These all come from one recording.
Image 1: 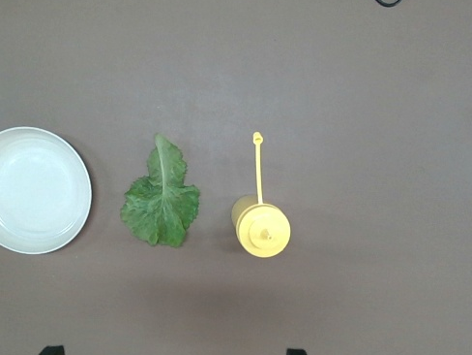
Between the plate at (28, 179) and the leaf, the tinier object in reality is the leaf.
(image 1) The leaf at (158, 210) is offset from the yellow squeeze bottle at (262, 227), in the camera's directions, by 13.9 centimetres to the left, 2.4 centimetres up and 16.1 centimetres forward.
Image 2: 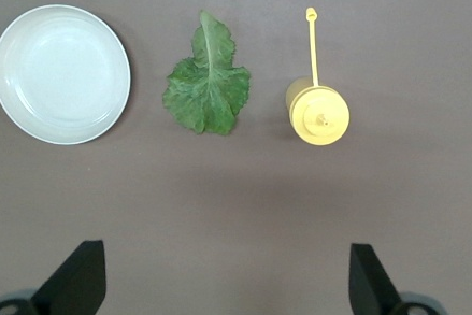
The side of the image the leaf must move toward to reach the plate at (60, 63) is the left.
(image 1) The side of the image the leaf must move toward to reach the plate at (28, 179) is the left.
